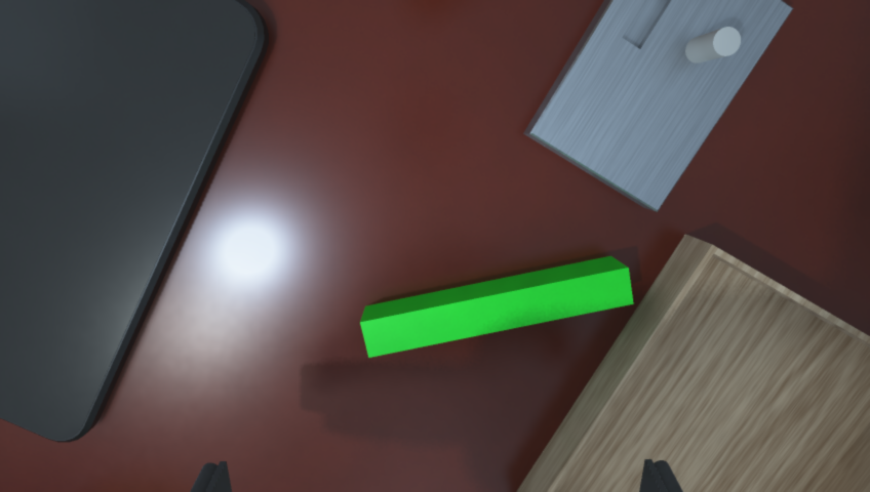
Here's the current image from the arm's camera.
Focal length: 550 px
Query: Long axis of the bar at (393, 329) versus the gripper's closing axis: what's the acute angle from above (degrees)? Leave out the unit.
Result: 11
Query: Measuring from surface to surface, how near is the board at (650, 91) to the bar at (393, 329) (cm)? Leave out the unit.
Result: 1.8
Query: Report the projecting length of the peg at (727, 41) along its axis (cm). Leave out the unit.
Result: 1.5
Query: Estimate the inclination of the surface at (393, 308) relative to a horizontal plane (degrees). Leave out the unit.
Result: 90
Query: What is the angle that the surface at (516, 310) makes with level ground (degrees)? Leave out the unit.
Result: 0
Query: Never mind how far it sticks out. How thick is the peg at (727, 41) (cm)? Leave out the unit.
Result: 0.7
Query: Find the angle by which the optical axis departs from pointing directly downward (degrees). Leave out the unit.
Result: 12
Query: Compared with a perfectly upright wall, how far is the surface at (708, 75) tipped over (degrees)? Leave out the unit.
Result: 90
